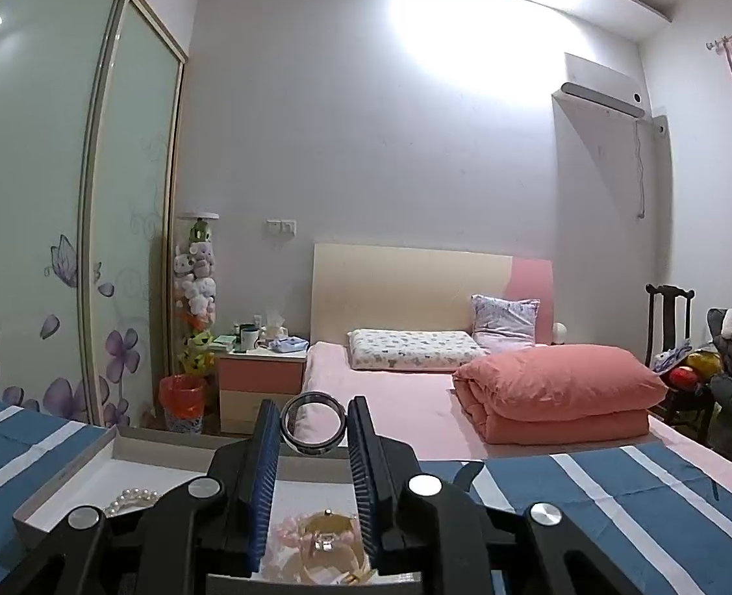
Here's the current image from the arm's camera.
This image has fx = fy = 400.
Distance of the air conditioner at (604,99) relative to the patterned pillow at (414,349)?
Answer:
221 cm.
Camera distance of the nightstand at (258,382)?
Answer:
193 cm.
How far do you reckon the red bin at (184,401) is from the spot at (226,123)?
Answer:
161 cm.
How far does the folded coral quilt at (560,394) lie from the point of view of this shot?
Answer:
109 cm.
